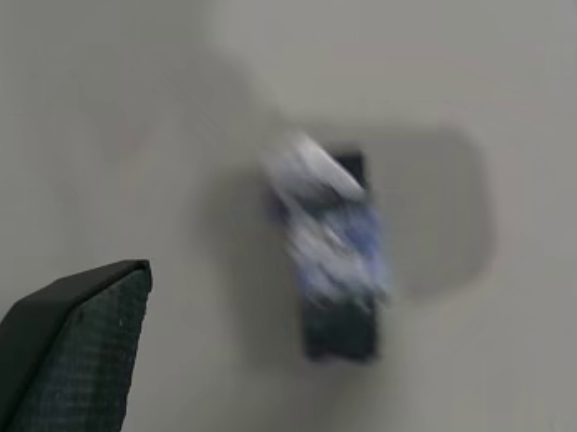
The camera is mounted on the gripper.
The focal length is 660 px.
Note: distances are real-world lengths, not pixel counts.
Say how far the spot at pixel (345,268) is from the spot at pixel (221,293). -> About 2.6 cm apart.
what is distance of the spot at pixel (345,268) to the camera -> Roughly 12.5 cm.
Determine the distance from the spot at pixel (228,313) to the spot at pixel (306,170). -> It's about 3.3 cm.
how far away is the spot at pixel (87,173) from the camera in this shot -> Approximately 13.6 cm.
